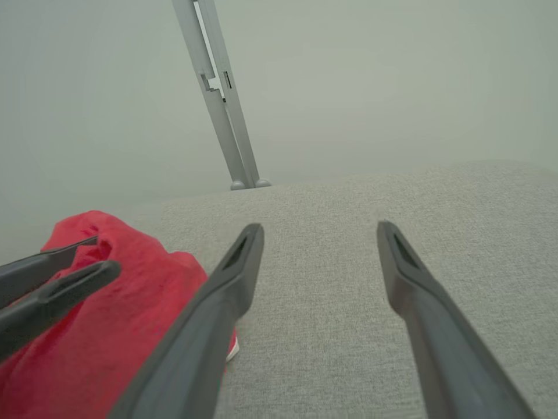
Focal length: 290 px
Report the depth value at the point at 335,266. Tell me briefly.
The depth is 262 mm.
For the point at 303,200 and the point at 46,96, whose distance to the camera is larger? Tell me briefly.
The point at 46,96.
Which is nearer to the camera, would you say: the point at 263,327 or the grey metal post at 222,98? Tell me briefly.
It looks like the point at 263,327 is nearer.
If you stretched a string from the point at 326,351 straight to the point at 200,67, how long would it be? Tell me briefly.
roughly 618 mm
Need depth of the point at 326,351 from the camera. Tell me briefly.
Depth: 199 mm.
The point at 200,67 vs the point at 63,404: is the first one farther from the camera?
yep
